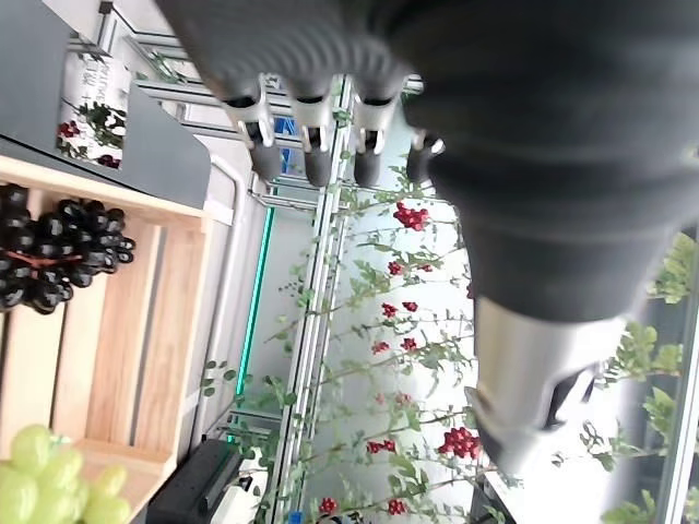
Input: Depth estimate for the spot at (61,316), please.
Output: 14.0in
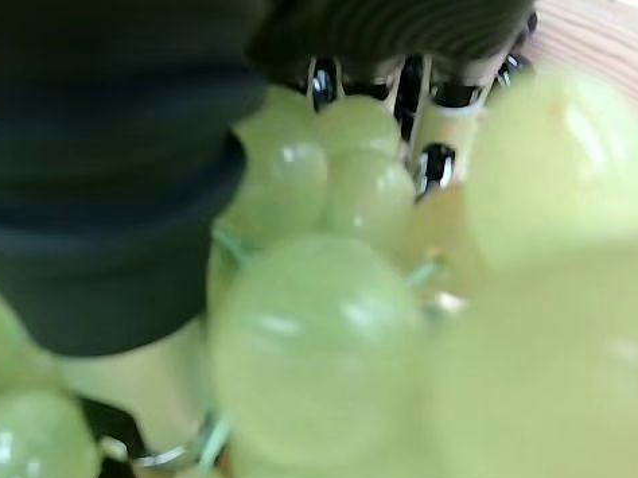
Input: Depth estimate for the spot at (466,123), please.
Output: 4.2in
